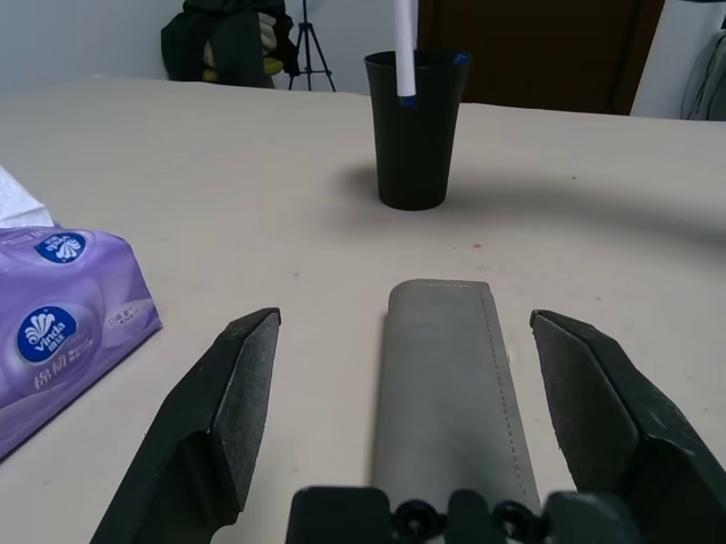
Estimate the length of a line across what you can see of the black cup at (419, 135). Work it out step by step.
Real span ~ 13.1 cm
Endpoints: (417, 52), (421, 209)
Span in the image = sqrt((421 - 417)**2 + (209 - 52)**2) = 157 px
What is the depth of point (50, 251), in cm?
20.6
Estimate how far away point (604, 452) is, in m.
0.081
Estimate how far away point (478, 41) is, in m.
1.822
